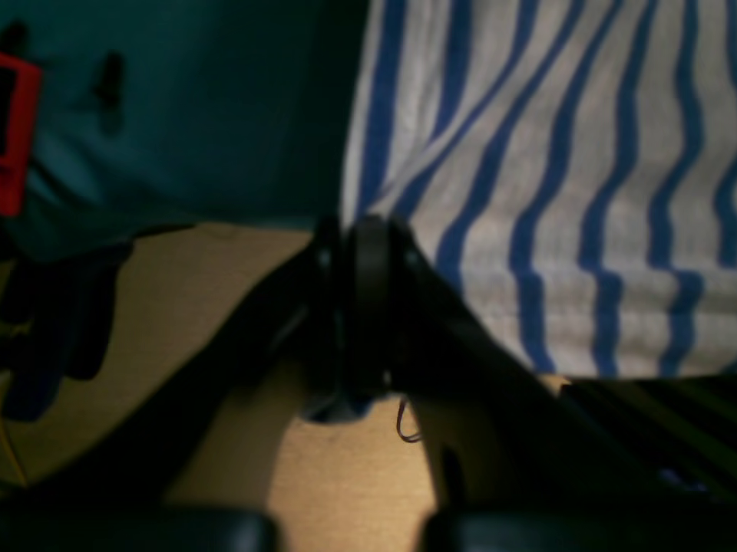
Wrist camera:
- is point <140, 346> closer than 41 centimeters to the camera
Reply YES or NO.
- NO
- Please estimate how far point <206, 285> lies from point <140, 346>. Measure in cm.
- 21.9 centimeters
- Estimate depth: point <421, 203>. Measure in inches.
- 5.5 inches
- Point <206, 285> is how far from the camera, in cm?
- 95.4 centimeters
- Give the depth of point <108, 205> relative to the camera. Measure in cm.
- 16.2 centimeters
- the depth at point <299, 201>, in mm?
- 163 millimeters
